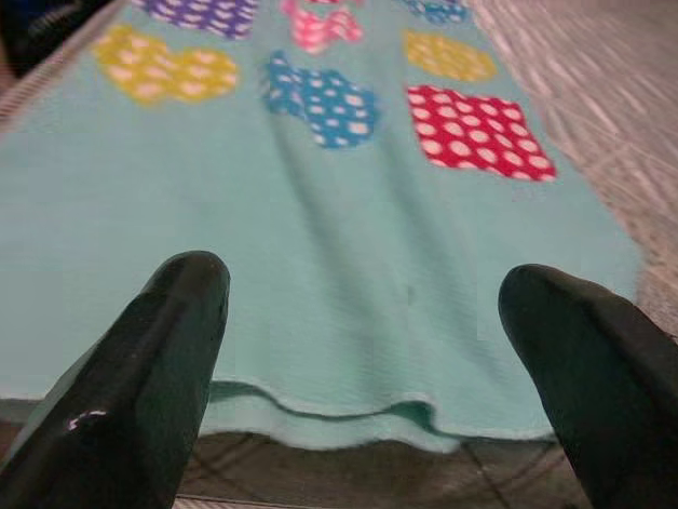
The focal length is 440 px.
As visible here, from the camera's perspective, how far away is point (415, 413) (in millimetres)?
203

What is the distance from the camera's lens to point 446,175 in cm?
35.9

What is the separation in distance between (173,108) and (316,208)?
151mm

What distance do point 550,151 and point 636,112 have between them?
246mm

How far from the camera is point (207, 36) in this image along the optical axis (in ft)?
1.443

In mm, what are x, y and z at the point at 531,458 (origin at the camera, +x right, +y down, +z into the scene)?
(99, 105, 221)

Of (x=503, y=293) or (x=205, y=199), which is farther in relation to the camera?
(x=205, y=199)

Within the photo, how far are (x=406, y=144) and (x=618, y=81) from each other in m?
0.481

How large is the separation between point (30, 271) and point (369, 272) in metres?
0.177

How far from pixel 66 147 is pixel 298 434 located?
0.236m

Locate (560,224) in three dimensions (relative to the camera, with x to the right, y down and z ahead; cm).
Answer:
(17.8, -2.4, 34.5)

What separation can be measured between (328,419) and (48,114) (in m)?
0.280

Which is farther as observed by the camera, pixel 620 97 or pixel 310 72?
pixel 620 97

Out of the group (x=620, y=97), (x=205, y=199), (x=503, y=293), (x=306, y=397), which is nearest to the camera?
(x=503, y=293)

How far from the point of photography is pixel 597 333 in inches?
2.73

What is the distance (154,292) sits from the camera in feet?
0.252

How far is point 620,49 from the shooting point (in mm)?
776

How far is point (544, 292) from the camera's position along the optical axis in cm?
8.6

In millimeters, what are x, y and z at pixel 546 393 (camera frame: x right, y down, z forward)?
(40, 27, 84)

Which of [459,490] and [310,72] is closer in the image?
[459,490]

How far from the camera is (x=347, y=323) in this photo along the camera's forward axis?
0.232 meters

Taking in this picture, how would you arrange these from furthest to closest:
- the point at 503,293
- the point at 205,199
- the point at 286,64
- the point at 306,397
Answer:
the point at 286,64
the point at 205,199
the point at 306,397
the point at 503,293

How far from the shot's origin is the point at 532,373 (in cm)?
9.0
